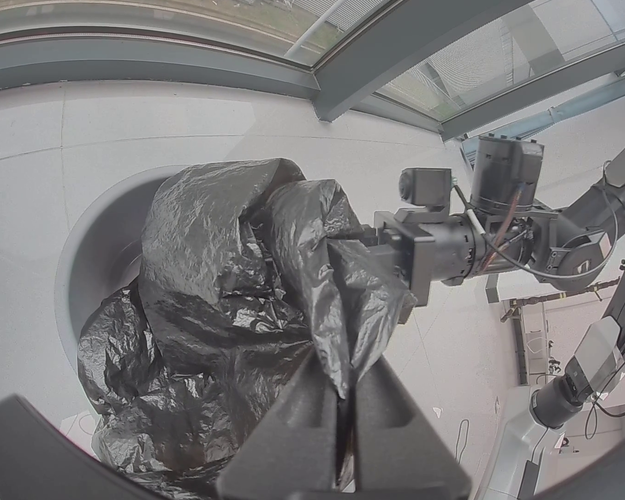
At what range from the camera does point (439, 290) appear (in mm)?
1040

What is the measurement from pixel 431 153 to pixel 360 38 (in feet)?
3.591

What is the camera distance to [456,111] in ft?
4.582

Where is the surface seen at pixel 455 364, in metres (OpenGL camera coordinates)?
(0.694, -0.598, -1.036)

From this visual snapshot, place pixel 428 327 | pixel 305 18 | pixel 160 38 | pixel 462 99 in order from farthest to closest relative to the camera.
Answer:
1. pixel 462 99
2. pixel 428 327
3. pixel 305 18
4. pixel 160 38

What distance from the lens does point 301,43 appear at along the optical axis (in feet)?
1.673

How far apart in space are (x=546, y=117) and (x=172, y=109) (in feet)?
9.327

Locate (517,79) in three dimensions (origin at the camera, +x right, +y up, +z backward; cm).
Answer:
(135.1, 109.5, -97.8)

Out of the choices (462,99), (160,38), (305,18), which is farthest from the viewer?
(462,99)

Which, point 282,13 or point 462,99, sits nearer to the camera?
point 282,13

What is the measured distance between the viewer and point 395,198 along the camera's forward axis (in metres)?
0.903

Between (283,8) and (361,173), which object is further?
(361,173)

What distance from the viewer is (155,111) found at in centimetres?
37.9

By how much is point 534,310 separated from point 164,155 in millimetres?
3276

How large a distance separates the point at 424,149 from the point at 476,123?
0.677 metres

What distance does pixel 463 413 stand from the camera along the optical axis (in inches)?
40.86

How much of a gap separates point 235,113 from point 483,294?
1949 mm

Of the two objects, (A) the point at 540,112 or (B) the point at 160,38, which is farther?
(A) the point at 540,112

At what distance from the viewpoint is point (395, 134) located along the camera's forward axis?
1.044m

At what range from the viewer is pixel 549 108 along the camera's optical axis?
1337 millimetres

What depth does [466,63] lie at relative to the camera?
778 mm

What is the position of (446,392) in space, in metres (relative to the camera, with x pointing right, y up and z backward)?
(0.588, -0.678, -0.930)

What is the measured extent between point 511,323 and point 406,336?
99.46 inches
